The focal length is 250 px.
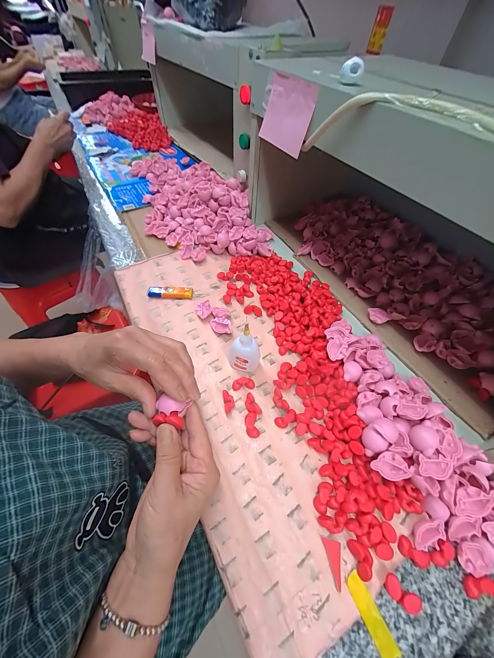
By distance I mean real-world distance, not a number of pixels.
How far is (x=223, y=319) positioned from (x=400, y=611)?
0.38m

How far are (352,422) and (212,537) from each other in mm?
201

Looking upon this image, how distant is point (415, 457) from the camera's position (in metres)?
0.28

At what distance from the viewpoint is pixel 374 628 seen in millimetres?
225

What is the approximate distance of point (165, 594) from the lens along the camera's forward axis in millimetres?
200

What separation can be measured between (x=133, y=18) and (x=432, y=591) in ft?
10.11

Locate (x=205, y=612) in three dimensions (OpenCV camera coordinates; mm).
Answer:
(-53, 370, 320)

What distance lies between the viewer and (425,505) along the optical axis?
0.903ft

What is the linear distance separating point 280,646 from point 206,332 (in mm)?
348

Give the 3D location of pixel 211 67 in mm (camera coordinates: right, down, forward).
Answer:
(-87, -638, 599)

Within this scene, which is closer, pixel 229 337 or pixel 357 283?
pixel 229 337

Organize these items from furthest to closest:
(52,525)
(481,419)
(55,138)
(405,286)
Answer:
1. (55,138)
2. (405,286)
3. (481,419)
4. (52,525)

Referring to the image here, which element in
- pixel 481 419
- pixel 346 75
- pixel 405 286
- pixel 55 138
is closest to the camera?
pixel 346 75

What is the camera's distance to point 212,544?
0.25 metres

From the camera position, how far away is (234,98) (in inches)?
21.56

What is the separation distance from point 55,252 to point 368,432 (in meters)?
1.00

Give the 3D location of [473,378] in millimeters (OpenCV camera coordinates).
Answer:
(323, 71, 350)

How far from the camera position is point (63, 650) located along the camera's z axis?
0.16m

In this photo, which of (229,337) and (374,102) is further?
(229,337)

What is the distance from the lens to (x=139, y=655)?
18.4 centimetres

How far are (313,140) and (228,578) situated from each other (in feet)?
1.68

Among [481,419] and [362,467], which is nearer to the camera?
[362,467]

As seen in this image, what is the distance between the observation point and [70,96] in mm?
1214
